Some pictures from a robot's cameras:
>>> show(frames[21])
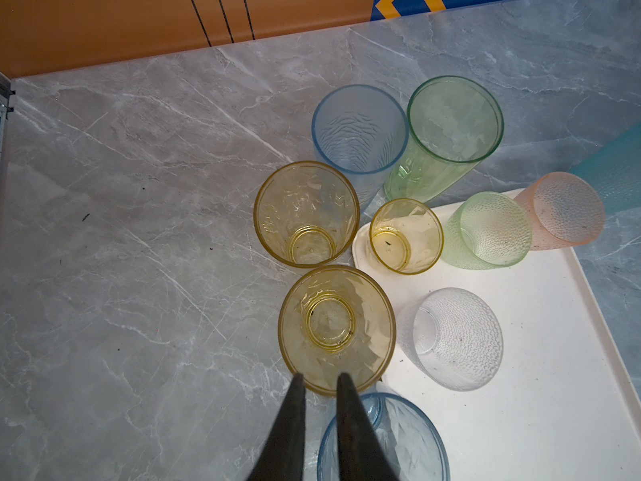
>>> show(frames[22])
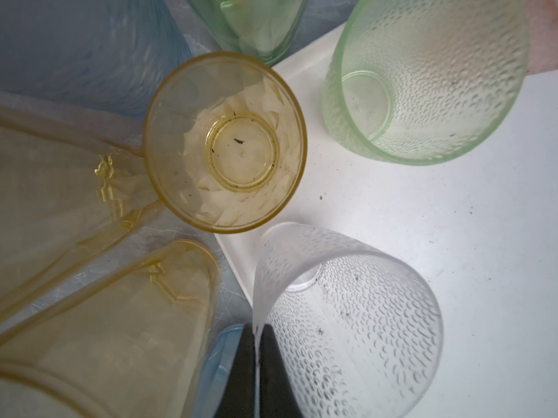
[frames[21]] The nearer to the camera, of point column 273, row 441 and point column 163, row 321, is point column 273, row 441.
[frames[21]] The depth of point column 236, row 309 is 33 cm.
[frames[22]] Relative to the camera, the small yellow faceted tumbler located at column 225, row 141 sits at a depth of 17 cm.
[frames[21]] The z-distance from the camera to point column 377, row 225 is 31 cm.
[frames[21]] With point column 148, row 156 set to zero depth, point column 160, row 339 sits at -6 cm.
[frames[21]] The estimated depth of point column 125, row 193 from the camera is 37 cm.
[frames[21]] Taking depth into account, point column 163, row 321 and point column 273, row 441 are 32 cm apart.
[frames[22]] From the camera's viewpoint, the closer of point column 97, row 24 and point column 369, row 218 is point column 97, row 24.
